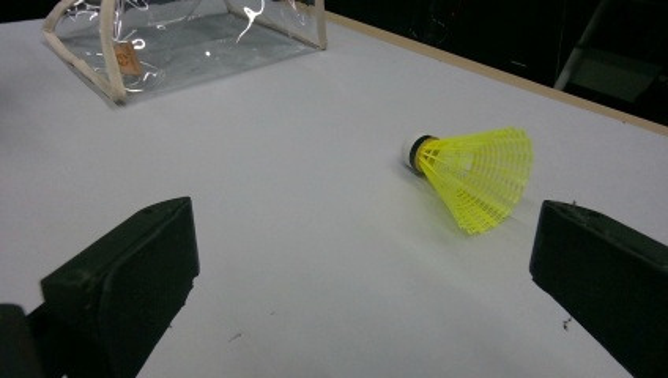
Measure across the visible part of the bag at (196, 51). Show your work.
Physical size ≈ 27.8 cm
Endpoints: (55, 51), (312, 51)
Size in pixels = 312 - 55 = 257 px
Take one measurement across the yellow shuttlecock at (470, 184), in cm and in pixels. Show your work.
Physical size ≈ 5.9 cm
Endpoints: (466, 136), (475, 232)
Size in pixels = sqrt((475 - 466)^2 + (232 - 136)^2) = 96 px
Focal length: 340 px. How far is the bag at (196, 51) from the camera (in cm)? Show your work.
Distance = focal length * physical size / size in pixels = 340 * 27.8 / 257 = 36.8 cm
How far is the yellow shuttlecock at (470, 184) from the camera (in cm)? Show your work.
Distance = focal length * physical size / size in pixels = 340 * 5.9 / 96 = 20.9 cm
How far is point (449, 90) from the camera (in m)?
0.364
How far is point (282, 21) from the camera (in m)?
0.469
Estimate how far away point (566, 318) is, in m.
0.169
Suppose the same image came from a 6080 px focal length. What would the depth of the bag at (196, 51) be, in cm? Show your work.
Distance = focal length * physical size / size in pixels = 6080 * 27.8 / 257 = 657.7 cm
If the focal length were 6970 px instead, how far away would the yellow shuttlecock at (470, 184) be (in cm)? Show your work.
Distance = focal length * physical size / size in pixels = 6970 * 5.9 / 96 = 428.4 cm
